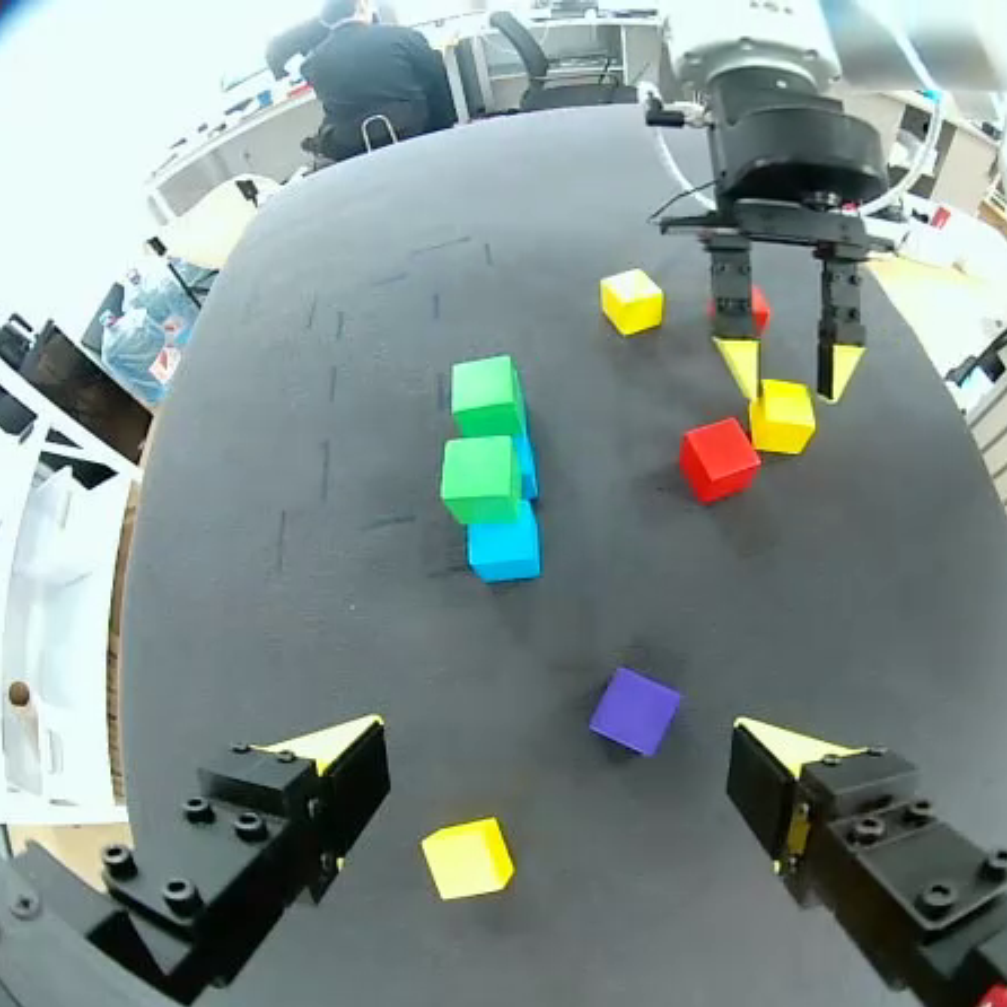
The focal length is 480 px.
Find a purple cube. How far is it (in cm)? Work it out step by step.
Position in the image: (633, 716)
Edges: (621, 742), (650, 680)
Size in pixels = √((650 − 621)² + (742 − 680)²) = 68 px
True size ≈ 2.9 cm
Distance from the camera = focal length × true size ÷ size in pixels = 480 × 2.9 ÷ 68 = 20.5 cm
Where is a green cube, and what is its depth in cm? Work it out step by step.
Position in the image: (482, 463)
Edges: (440, 483), (521, 477)
Size in pixels = √((521 − 440)² + (483 − 477)²) = 81 px
True size ≈ 3.5 cm
Distance from the camera = focal length × true size ÷ size in pixels = 480 × 3.5 ÷ 81 = 20.7 cm
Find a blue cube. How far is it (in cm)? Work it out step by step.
Position in the image: (502, 552)
Edges: (469, 545), (539, 539)
Size in pixels = √((539 − 469)² + (545 − 539)²) = 70 px
True size ≈ 3.3 cm
Distance from the camera = focal length × true size ÷ size in pixels = 480 × 3.3 ÷ 70 = 22.6 cm
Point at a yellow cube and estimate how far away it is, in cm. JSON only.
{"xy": [633, 303], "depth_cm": 26.7}
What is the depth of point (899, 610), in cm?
21.8
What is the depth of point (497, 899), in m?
0.190
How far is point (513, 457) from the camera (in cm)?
20.6
